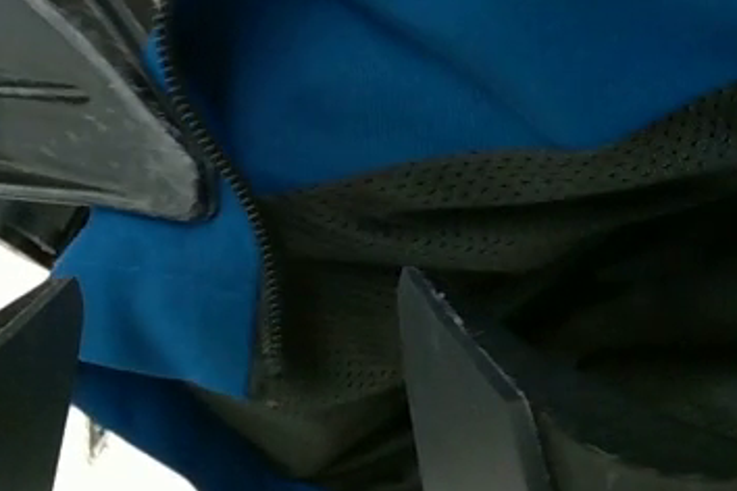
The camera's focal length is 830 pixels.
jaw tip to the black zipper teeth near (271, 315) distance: 0.9 centimetres.
